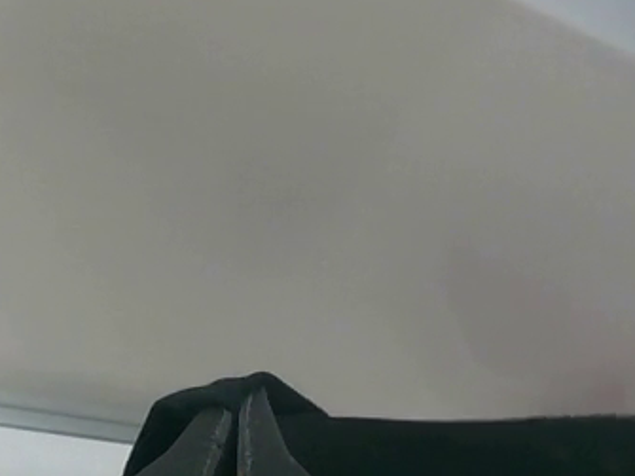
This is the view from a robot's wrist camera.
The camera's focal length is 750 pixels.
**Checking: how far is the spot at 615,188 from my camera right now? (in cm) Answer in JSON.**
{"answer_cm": 74.9}

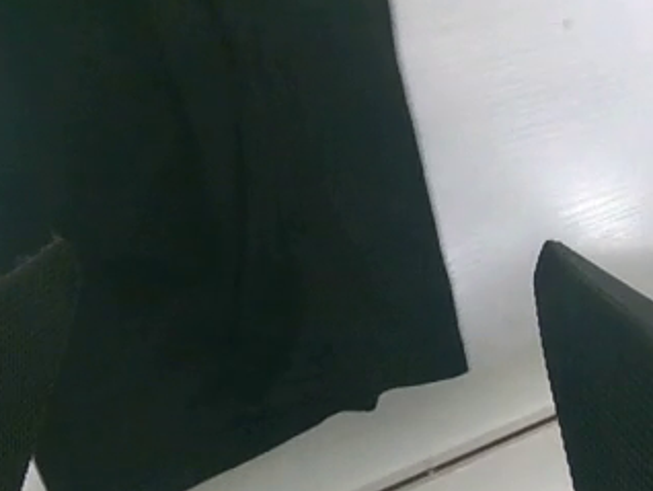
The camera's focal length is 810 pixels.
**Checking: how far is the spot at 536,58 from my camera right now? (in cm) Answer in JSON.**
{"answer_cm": 38.3}

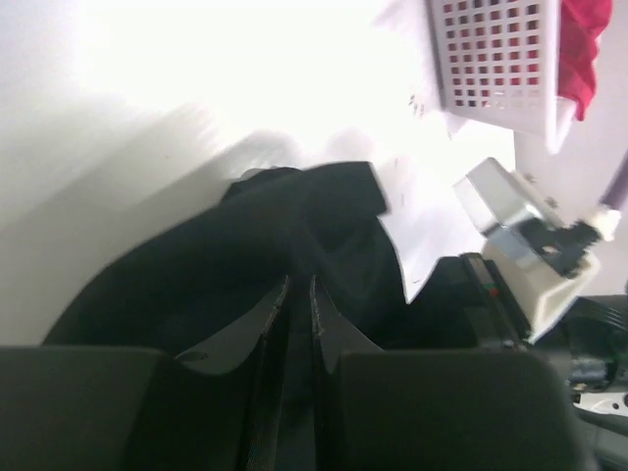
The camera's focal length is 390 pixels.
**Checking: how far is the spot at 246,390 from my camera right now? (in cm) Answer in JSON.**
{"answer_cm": 6.4}

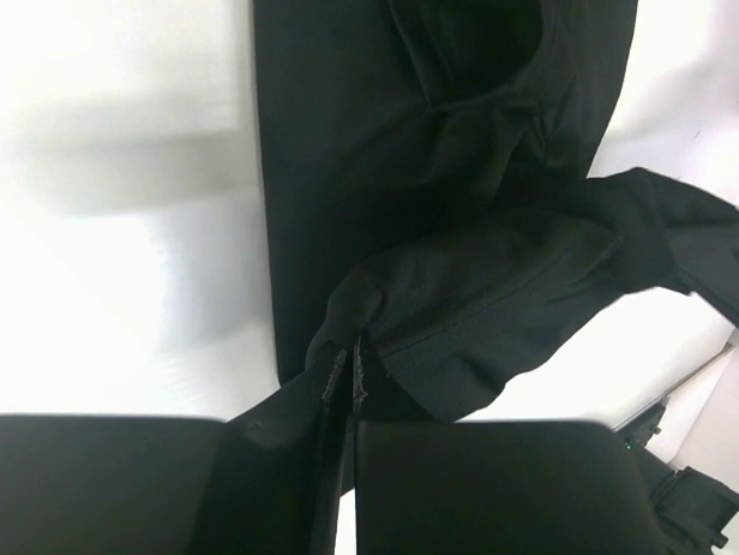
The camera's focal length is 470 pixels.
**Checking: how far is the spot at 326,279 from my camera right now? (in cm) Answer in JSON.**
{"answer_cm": 20.2}

